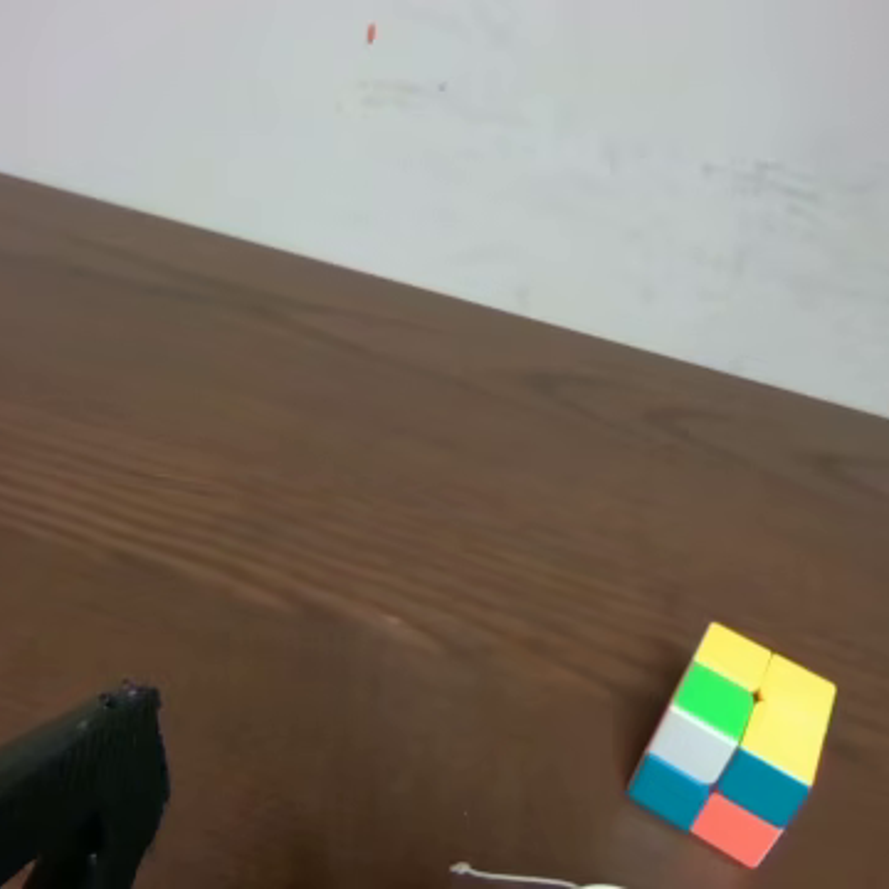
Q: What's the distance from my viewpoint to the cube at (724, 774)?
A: approximately 10.2 in
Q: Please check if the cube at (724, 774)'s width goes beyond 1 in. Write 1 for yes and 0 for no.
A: 1
